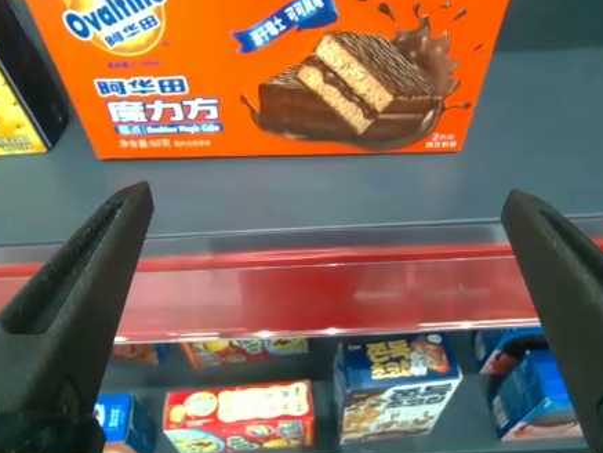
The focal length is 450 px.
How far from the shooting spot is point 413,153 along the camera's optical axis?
22.1 centimetres

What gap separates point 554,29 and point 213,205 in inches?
9.49

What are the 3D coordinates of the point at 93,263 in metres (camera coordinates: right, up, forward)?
(-0.044, -0.008, 0.094)

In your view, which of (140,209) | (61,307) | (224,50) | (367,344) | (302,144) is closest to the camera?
(61,307)

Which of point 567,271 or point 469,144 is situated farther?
point 469,144

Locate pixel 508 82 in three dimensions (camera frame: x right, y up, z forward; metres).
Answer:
(0.114, 0.080, 0.253)

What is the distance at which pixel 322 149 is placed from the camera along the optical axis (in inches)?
8.54

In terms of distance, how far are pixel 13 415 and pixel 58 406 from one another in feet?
0.040

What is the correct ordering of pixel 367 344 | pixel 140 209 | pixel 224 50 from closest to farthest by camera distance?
1. pixel 140 209
2. pixel 224 50
3. pixel 367 344

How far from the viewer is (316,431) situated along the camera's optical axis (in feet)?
1.618

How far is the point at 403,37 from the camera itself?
0.586 ft

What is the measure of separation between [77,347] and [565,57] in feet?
0.962

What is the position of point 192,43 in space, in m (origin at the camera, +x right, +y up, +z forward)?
(-0.043, 0.072, 0.177)

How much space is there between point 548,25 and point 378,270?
216 mm

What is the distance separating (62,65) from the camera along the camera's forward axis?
0.181m

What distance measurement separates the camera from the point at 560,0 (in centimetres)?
30.3

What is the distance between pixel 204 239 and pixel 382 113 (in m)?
0.096

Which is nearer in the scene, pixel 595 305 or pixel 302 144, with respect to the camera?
pixel 595 305

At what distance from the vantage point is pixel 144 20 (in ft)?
0.554

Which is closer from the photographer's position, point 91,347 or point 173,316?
point 91,347

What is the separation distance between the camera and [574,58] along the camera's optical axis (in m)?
0.265

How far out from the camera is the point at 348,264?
184 mm

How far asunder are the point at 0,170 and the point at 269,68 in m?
0.142
